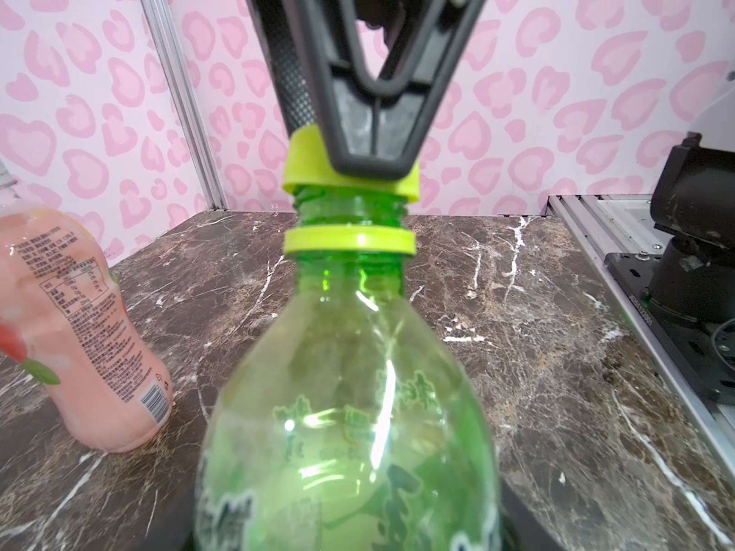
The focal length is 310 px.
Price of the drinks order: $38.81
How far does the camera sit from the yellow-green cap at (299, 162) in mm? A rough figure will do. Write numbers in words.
Sixty-one millimetres

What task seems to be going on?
Gripping a green bottle by its cap

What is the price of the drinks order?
The drinks order costs $38.81.

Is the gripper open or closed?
The gripper looks closed around the cap of a green bottle.

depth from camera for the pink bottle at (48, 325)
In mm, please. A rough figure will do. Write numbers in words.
One hundred sixty-seven millimetres

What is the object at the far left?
A pink bottle

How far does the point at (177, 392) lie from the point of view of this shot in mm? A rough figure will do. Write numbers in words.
Two hundred seventy-nine millimetres

